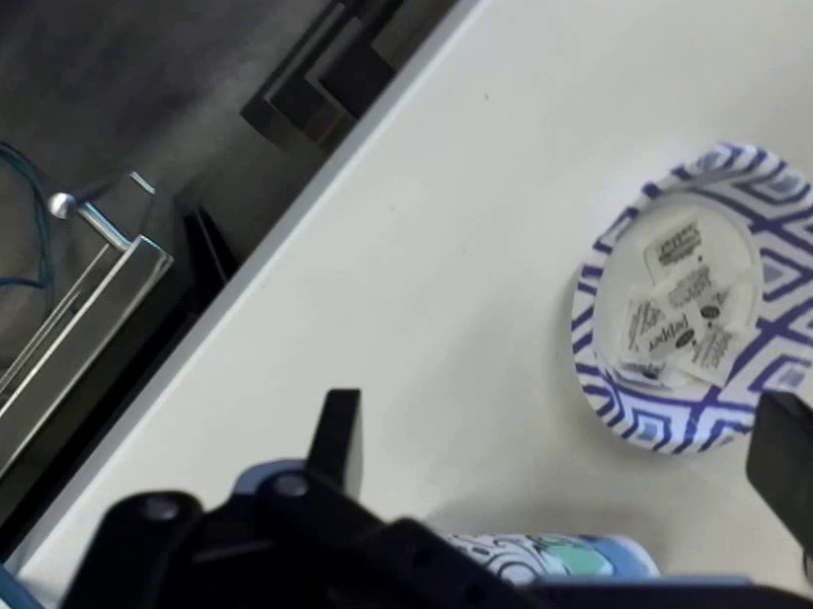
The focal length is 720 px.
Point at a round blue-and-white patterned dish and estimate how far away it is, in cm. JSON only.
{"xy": [797, 272], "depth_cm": 36.1}
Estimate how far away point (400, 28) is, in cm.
42.8
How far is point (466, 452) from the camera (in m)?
0.353
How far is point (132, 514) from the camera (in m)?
0.106
